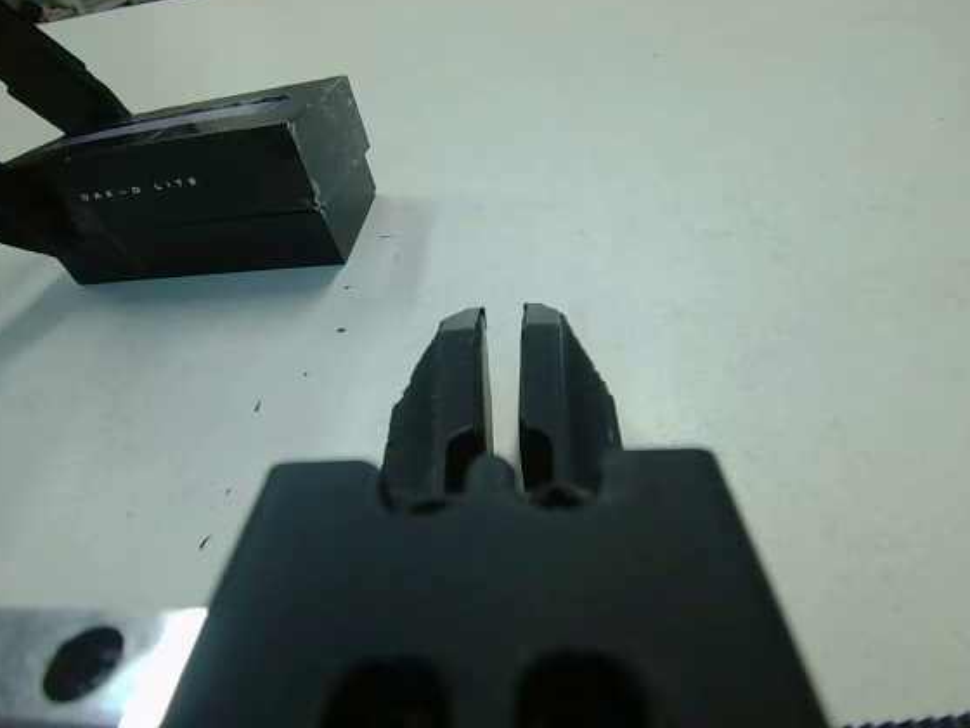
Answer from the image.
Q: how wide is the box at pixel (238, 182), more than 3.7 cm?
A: Yes.
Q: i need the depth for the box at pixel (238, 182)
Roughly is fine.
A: ~19 cm.
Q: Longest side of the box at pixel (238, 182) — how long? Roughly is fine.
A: ~12 cm.
